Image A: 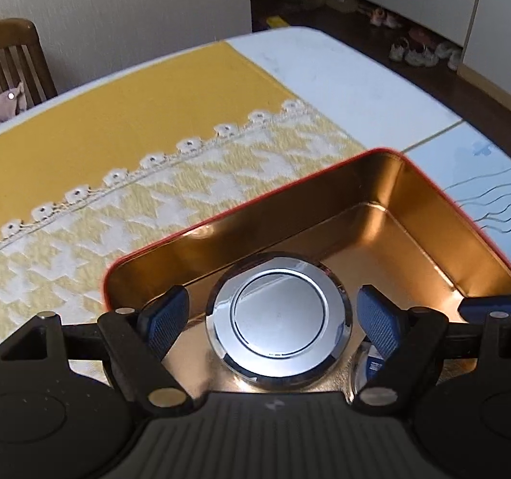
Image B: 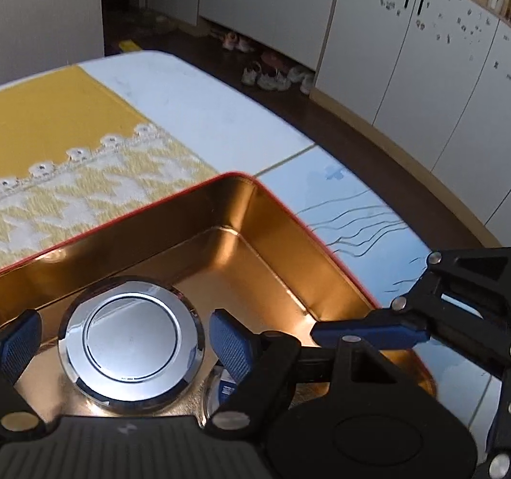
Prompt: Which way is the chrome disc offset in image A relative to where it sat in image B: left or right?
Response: right

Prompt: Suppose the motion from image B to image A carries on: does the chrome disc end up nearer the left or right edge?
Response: right

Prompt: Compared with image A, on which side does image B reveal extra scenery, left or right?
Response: right

